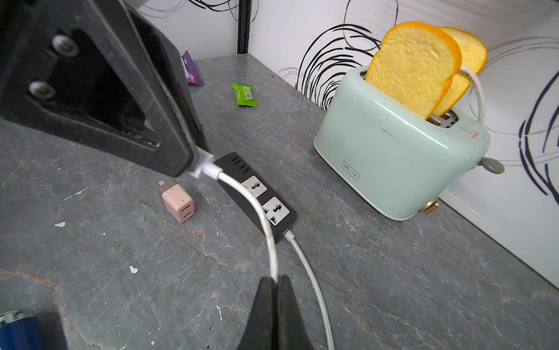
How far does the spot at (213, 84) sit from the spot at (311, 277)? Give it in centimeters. About 49.3 centimeters apart.
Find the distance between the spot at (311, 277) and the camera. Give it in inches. 10.4 inches or so.
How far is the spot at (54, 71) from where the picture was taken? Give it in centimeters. 8.3 centimeters from the camera.
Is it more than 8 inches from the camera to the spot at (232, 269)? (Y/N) Y
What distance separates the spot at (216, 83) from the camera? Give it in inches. 21.0 inches from the camera.
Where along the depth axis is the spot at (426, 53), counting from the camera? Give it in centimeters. I'd say 23.7 centimeters.
